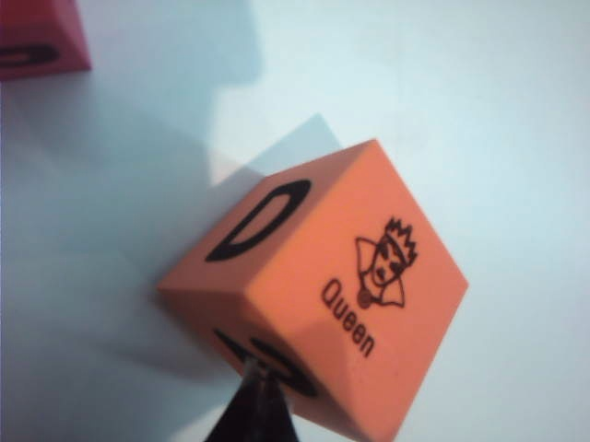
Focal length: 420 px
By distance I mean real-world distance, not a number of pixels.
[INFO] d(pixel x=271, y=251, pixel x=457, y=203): 11.1 centimetres
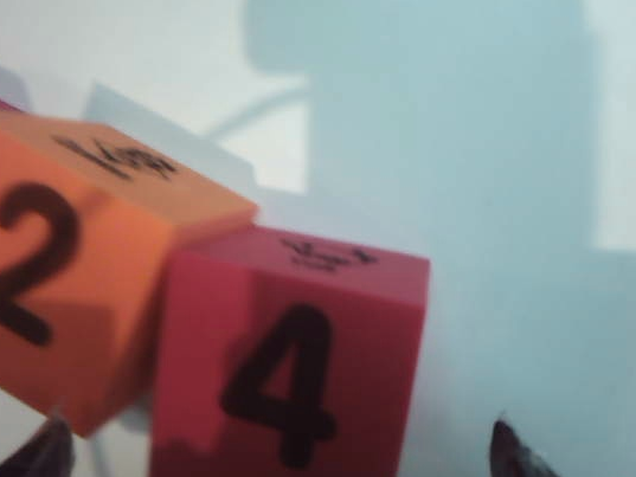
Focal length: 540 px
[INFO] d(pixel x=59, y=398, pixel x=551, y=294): 11.7 centimetres
